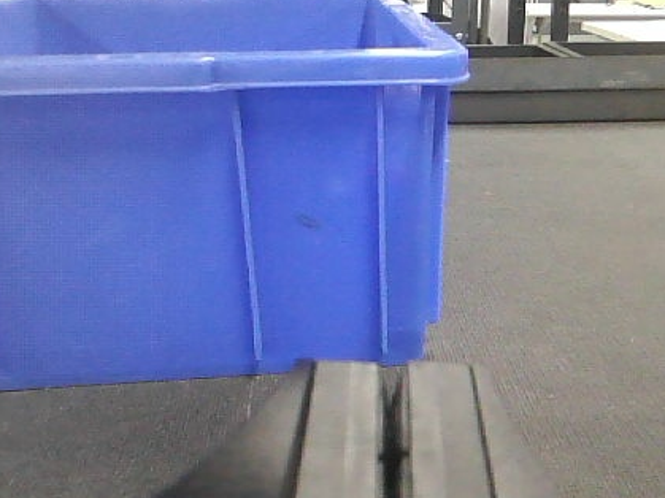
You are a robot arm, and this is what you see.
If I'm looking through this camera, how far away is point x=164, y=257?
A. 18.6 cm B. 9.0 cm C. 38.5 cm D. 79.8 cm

C

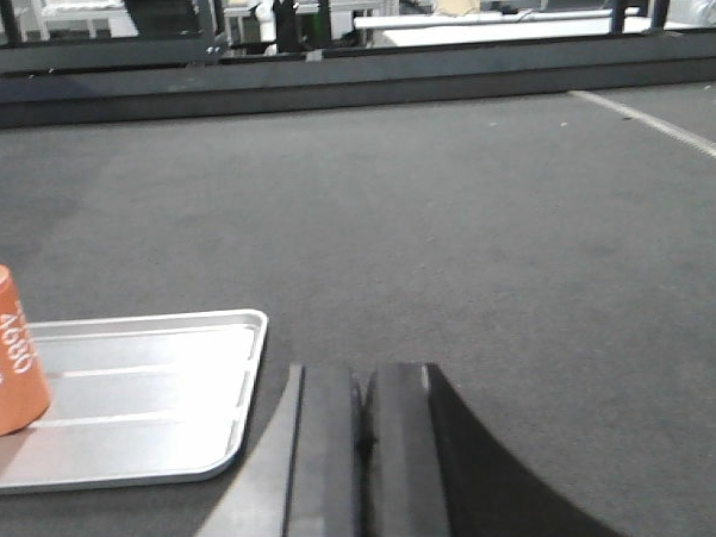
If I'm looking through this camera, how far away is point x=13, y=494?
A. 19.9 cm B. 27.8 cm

B

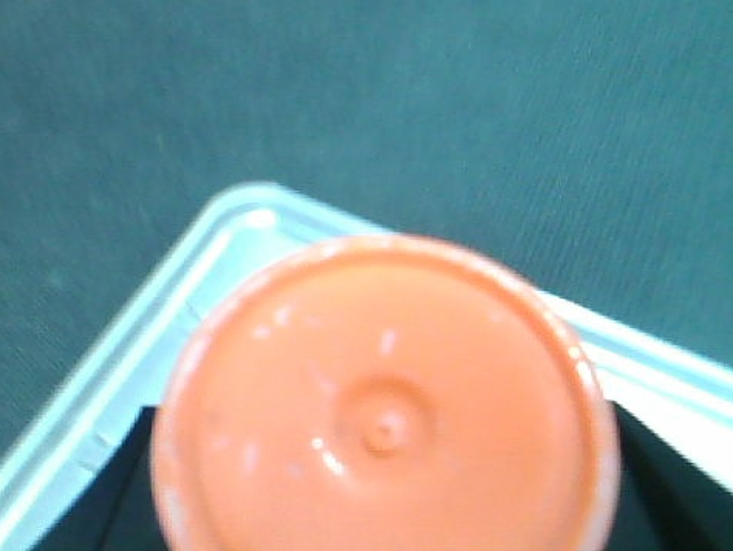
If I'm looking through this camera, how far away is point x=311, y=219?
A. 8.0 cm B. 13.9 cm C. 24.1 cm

C

